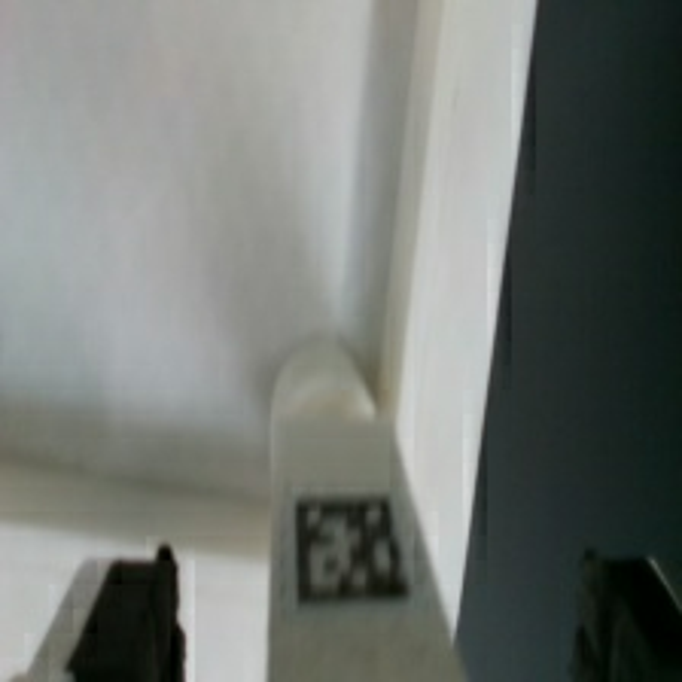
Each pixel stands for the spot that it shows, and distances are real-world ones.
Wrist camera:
Operator: Please give distance of the spot at [25, 31] from the spot at [403, 290]. No need to be exact. Use a full sentence.
Robot: The spot at [25, 31] and the spot at [403, 290] are 0.12 m apart.
Operator: i need the depth for the spot at [418, 433]
No need to be exact. Use a full sentence.
Robot: The picture puts the spot at [418, 433] at a depth of 0.14 m.
Operator: Find the real distance, not the image one, between the spot at [567, 607] and the spot at [220, 634]. No need to be exact. Use a full sentence.
Robot: A straight line from the spot at [567, 607] to the spot at [220, 634] would be 0.13 m long.
